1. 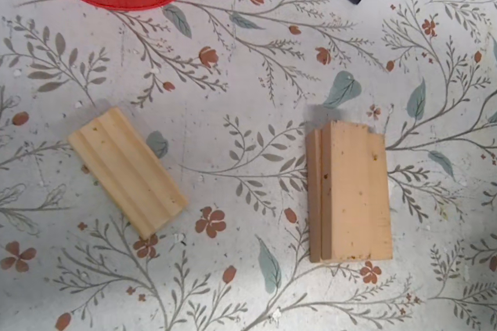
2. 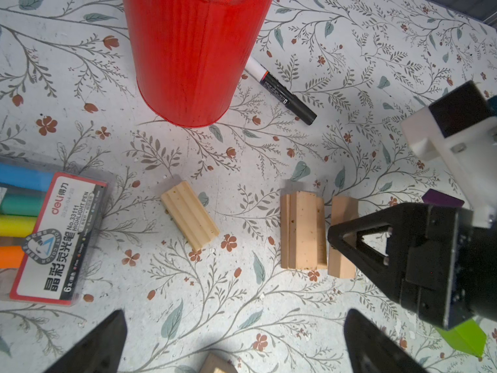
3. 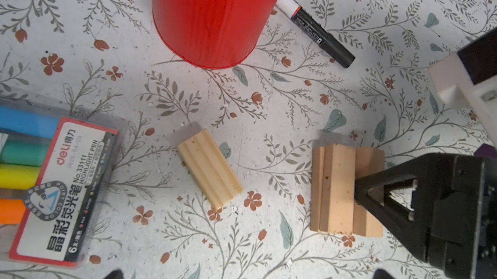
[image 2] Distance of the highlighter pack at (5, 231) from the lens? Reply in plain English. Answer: About 165 mm.
